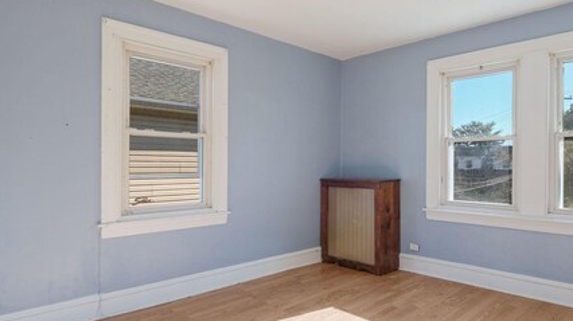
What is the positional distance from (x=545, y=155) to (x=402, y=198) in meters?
1.48

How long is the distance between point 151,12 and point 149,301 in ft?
7.67

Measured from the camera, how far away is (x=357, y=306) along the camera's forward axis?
2.95 m

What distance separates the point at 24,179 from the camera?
277cm

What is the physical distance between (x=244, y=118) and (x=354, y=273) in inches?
77.4

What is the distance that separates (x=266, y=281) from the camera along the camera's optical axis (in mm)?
3750

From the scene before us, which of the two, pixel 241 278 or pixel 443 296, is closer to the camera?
pixel 443 296

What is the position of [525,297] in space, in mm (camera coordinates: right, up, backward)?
(2064, -1184, -2948)

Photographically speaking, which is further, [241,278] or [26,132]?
[241,278]

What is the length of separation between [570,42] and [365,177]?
235 centimetres

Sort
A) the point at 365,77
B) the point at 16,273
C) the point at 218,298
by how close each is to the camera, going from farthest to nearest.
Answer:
1. the point at 365,77
2. the point at 218,298
3. the point at 16,273

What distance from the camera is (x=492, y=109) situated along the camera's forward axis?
3.41m

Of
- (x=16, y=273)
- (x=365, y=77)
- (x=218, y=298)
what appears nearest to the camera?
(x=16, y=273)

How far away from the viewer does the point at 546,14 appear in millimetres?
3002

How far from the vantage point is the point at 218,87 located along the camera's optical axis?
369cm

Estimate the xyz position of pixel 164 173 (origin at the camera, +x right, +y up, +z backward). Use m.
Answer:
(-1.02, -0.13, -3.46)

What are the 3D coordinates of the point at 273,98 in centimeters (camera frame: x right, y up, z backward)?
(-11, 64, -411)

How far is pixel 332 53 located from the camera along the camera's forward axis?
4.51 metres

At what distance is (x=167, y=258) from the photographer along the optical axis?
3324 mm

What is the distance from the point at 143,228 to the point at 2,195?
2.93ft

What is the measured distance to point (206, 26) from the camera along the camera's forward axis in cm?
366

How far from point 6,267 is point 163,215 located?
1035mm

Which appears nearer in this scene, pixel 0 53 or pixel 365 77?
pixel 0 53
